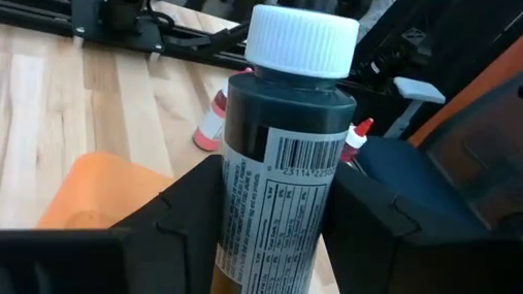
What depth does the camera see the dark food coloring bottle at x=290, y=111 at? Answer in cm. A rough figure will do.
Looks like 8 centimetres.
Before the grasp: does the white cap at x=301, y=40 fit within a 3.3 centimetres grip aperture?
yes
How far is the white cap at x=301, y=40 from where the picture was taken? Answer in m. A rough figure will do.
It's about 0.08 metres away.
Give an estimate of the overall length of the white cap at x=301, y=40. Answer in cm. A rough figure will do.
I'd guess 3 centimetres.
